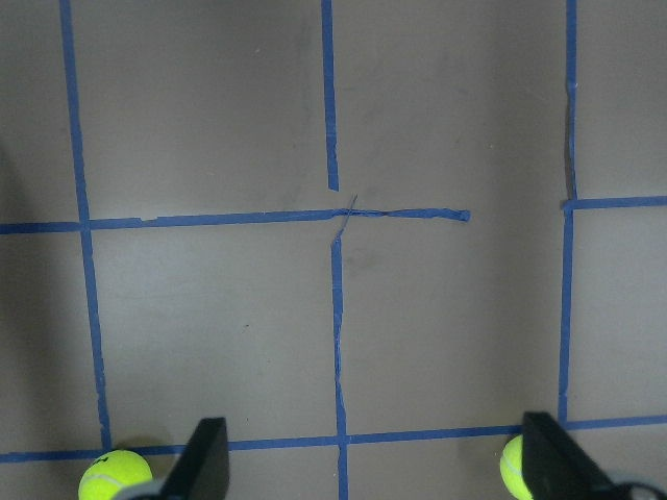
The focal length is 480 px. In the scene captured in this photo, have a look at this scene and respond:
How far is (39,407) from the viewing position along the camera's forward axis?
1.613 feet

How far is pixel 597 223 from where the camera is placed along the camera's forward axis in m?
0.492

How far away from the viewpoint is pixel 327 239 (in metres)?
0.483

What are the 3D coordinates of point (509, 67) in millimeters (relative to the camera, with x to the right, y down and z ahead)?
(169, -180, 469)

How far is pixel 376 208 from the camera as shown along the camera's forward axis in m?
0.481

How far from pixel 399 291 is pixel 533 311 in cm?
14.2

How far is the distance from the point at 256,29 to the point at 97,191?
217mm

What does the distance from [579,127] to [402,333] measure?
0.891 feet

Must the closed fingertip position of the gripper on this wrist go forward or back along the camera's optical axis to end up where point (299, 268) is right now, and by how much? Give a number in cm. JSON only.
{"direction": "forward", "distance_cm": 32.5}

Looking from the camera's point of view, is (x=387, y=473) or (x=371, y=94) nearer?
(x=371, y=94)

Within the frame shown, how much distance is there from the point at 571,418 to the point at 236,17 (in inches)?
20.98

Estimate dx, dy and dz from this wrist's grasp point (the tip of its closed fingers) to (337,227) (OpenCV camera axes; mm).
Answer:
(-10, -82, 321)

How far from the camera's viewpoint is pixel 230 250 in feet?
1.575

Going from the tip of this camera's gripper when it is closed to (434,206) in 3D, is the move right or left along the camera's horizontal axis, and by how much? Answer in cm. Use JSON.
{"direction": "right", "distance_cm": 8.7}

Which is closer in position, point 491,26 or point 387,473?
point 491,26

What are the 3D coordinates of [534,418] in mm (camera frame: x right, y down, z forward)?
(57, 48, 139)

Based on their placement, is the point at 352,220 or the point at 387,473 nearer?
the point at 352,220

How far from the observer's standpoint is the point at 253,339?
0.492 metres

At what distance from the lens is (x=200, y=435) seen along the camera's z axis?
0.133 m

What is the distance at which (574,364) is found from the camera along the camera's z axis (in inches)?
20.11

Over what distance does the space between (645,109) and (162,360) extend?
0.547 meters

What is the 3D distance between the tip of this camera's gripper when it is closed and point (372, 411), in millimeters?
365

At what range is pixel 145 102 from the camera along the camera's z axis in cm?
45.9

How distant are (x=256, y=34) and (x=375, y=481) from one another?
470 mm

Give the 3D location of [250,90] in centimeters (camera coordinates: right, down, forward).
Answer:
(-8.0, -15.5, 46.2)
